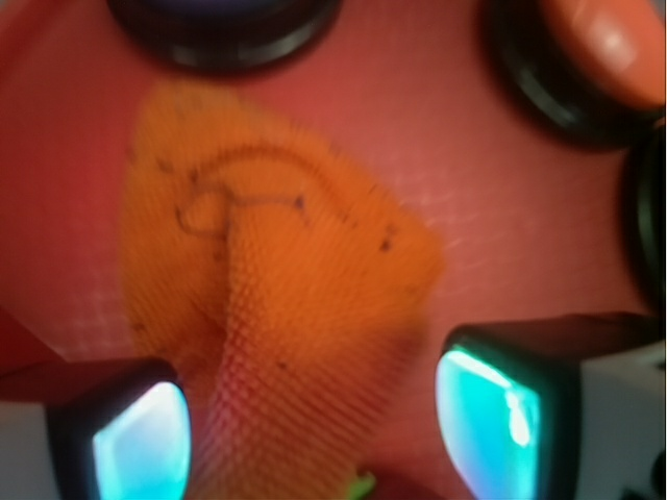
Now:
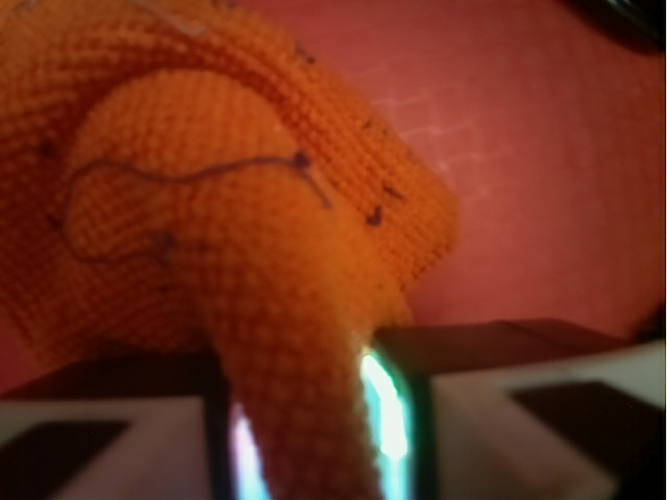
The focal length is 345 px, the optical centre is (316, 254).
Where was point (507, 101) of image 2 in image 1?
[482, 184]
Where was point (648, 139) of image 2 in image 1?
[592, 216]
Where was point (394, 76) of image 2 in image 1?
[406, 161]
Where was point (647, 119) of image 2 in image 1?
[592, 202]
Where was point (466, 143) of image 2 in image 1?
[451, 209]
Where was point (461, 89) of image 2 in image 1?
[451, 173]
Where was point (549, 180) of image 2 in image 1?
[510, 240]
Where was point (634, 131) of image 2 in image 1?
[580, 210]
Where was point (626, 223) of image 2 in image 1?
[570, 276]
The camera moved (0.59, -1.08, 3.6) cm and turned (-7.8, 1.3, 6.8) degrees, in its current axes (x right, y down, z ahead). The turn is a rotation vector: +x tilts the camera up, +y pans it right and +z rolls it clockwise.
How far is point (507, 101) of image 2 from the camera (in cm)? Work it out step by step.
In image 1: (482, 184)
Lens distortion: too large to triangulate
Depth ≈ 7.8 cm
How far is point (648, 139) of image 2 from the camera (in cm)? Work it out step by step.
In image 1: (592, 216)
Lens distortion: too large to triangulate
Depth ≈ 8.3 cm
